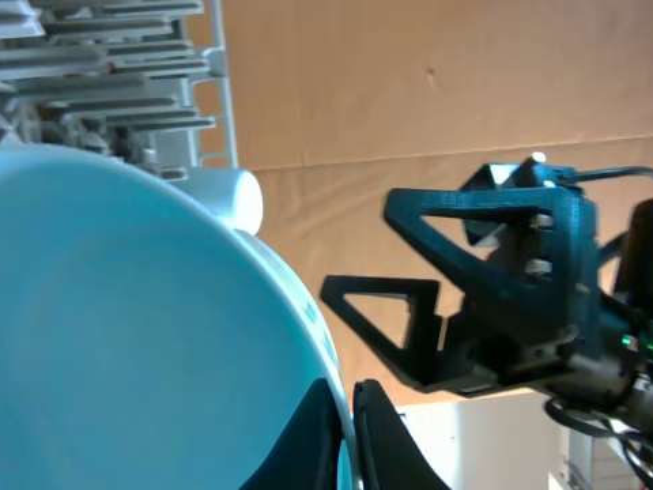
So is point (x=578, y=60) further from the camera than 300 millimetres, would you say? yes
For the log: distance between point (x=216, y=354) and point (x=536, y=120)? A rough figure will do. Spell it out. six hundred forty-three millimetres
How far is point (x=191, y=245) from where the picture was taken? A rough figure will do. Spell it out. one hundred twenty-three millimetres
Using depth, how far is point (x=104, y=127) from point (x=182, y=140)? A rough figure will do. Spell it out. one hundred ten millimetres
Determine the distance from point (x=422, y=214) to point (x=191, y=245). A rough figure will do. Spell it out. ninety millimetres
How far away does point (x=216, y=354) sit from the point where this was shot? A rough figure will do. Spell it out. one hundred thirty-two millimetres
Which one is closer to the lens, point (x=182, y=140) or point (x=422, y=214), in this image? point (x=422, y=214)
